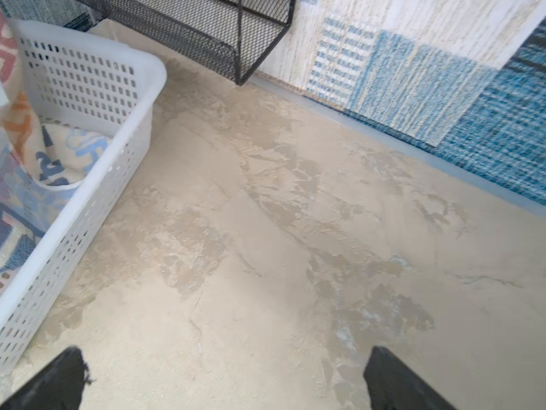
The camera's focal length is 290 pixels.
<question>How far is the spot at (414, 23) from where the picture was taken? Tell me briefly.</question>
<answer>35.7cm from the camera.</answer>
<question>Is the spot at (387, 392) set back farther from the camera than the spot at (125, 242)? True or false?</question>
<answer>false</answer>
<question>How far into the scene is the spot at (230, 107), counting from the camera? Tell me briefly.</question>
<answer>About 42.5cm from the camera.</answer>
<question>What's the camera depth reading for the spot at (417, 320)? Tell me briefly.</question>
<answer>31.8cm from the camera.</answer>
